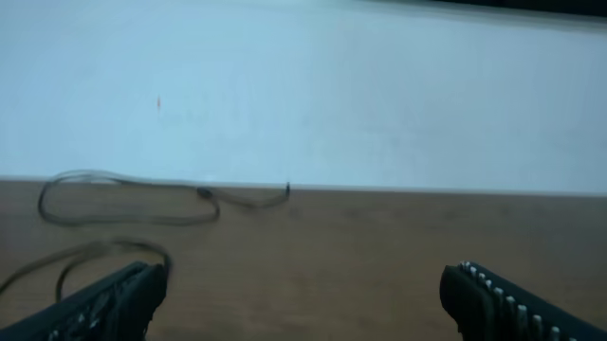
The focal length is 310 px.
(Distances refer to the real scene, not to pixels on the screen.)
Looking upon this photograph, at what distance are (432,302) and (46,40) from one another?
743 mm

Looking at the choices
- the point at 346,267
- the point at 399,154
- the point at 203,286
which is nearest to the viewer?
the point at 203,286

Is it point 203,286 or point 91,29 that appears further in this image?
point 91,29

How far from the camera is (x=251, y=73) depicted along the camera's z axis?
57.5 centimetres

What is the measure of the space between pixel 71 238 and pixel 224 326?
295 mm

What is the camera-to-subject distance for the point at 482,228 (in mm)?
576

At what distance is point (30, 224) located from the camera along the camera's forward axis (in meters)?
0.483

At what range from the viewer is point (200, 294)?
0.384 meters

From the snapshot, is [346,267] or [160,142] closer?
[346,267]

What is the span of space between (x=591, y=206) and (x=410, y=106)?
0.500m

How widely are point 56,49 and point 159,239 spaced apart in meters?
0.386

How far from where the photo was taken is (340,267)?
17.67 inches

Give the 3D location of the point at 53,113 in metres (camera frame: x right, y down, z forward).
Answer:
(-0.473, -0.108, 0.571)

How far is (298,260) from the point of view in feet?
1.499

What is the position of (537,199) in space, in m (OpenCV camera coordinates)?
(0.540, 0.067, 0.712)

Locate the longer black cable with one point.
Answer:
(124,198)

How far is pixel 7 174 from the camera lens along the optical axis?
0.607 meters

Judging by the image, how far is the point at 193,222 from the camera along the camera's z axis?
526 mm
